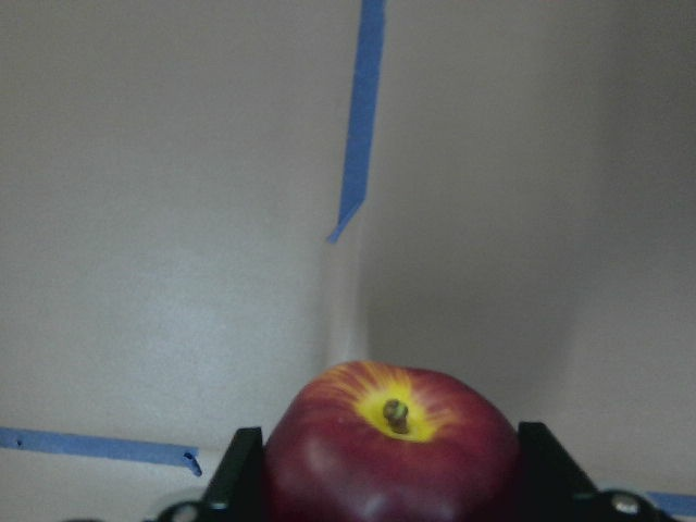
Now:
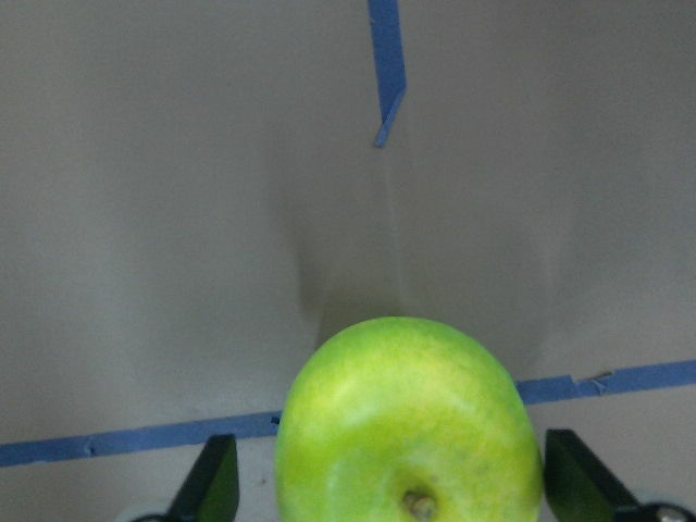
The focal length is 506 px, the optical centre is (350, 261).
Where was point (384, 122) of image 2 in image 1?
[339, 223]
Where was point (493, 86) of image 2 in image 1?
[437, 216]
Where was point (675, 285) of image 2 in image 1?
[555, 416]
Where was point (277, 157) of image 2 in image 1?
[241, 230]
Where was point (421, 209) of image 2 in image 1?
[355, 302]
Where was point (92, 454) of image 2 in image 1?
[19, 445]
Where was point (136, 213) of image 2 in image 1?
[107, 248]
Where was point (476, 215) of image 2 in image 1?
[400, 319]
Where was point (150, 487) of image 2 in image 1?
[64, 486]
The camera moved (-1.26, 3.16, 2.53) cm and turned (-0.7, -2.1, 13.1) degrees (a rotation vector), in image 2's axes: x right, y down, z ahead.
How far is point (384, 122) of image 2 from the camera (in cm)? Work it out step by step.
Same point in image 1: (339, 223)
Lens distortion: small
Corrected for the turn = (339, 223) rotated by (0.7, 2.1, -13.1) degrees = (348, 218)
Disparity in y = 218 − 122 = 96 px
Pixels from centre = 218 − 261 = -43 px
Depth = (focal length × move down − pixels from centre × move ahead) / disparity = (506 × 3.16 − (-43) × 2.53) / 96 = (1598.96 − (-108.79)) / 96 = 1707.75 / 96 = 17.8 cm
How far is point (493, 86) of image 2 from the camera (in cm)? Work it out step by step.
Same point in image 1: (437, 216)
Lens distortion: small
Corrected for the turn = (437, 216) rotated by (0.7, 2.1, -13.1) degrees = (443, 189)
Disparity in y = 189 − 86 = 103 px
Pixels from centre = 189 − 261 = -72 px
Depth = (focal length × move down − pixels from centre × move ahead) / disparity = (506 × 3.16 − (-72) × 2.53) / 103 = (1598.96 − (-182.16)) / 103 = 1781.12 / 103 = 17.3 cm
